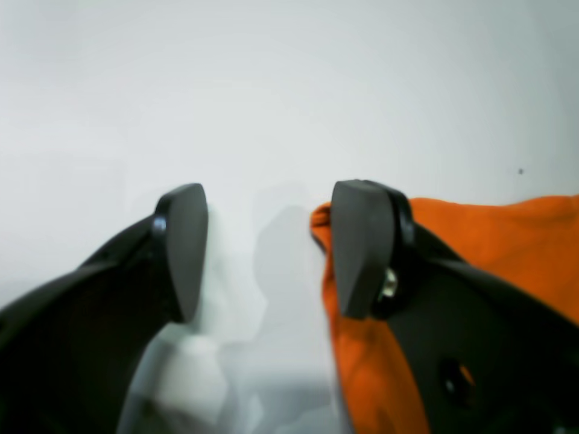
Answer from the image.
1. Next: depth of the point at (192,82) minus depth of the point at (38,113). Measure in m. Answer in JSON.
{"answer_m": 0.024}
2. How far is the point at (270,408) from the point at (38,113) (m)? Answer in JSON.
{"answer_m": 0.137}
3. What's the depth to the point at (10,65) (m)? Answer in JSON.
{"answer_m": 0.109}
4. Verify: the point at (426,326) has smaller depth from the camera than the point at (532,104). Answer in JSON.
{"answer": true}
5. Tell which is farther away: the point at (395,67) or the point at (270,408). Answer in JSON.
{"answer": "point at (395,67)"}
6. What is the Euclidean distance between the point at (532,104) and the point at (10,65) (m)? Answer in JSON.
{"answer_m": 0.292}
